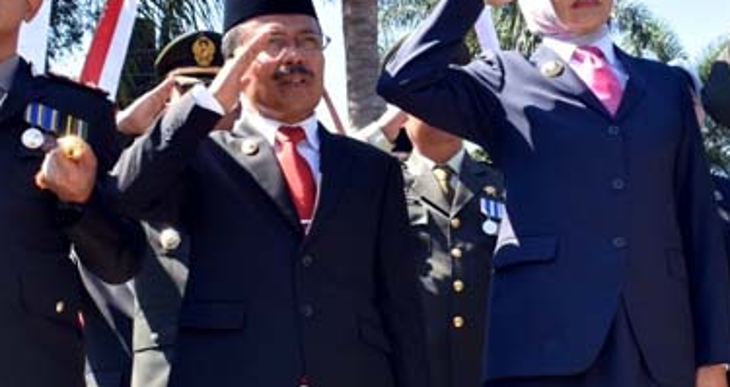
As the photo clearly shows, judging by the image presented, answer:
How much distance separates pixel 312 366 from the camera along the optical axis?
4.09 metres

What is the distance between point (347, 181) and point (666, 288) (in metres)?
0.87

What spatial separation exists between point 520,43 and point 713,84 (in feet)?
41.5

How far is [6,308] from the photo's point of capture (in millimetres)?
3996

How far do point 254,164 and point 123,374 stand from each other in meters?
2.33

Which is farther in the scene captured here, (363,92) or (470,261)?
(363,92)

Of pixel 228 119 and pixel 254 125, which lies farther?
pixel 228 119

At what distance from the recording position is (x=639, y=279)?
13.3 feet

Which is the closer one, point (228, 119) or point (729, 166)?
point (228, 119)

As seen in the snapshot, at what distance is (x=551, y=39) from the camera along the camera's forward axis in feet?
14.7

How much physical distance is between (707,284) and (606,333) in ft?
1.17

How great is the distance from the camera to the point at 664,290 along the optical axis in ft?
13.4

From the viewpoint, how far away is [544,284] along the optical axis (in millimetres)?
4091

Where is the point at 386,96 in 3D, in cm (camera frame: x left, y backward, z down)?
(-5, -425, -24)

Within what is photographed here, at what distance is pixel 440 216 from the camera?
6.15 m

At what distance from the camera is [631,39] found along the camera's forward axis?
127 feet

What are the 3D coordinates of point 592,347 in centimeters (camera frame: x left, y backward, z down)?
(-54, -398, 36)

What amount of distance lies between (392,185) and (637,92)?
681mm

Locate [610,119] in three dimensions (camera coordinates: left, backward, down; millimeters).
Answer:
(-616, -4259, -185)

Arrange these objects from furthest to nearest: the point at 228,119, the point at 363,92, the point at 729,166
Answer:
the point at 729,166 → the point at 363,92 → the point at 228,119

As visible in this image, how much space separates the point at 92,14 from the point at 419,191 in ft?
38.9

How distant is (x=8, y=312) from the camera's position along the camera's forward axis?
157 inches

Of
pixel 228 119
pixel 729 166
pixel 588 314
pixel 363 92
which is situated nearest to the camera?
pixel 588 314
